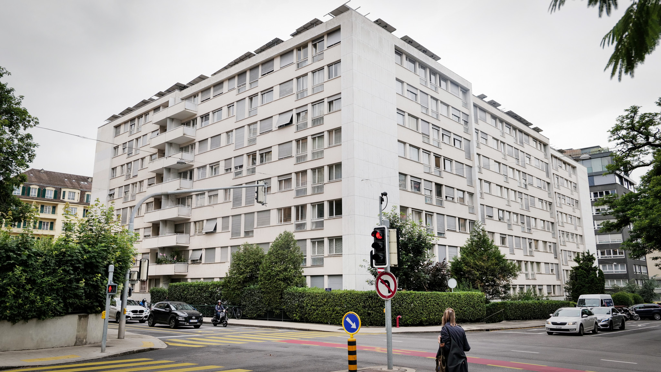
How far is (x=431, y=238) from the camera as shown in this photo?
110 ft

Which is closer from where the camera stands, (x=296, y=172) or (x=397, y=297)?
(x=397, y=297)

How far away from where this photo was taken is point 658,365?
42.3 ft

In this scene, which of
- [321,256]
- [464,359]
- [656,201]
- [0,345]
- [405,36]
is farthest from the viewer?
[405,36]

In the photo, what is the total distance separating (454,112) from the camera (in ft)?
152

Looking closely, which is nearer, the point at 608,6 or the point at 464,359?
the point at 608,6

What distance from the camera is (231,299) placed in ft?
116

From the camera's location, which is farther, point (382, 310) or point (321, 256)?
point (321, 256)

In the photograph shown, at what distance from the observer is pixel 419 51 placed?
42.3 m

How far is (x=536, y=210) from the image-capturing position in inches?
2345

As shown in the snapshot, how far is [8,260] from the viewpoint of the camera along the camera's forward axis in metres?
15.0

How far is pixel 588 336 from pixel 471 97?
29.8m

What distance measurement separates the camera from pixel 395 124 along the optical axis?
37656 millimetres

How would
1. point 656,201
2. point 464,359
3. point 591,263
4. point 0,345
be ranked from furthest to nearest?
point 591,263 → point 656,201 → point 0,345 → point 464,359

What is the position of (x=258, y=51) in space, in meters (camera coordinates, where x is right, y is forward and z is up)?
(-6.67, 43.84, 12.45)

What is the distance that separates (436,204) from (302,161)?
12.6 metres

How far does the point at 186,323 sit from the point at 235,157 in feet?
62.7

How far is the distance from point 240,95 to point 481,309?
27.7 meters

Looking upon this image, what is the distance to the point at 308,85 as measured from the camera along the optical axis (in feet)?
125

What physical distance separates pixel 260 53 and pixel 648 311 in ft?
147

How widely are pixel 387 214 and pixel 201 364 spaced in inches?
775

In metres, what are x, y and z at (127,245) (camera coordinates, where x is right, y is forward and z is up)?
(-8.28, 19.31, -2.45)

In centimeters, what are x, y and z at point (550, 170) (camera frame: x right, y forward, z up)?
(3027, 6500, 215)
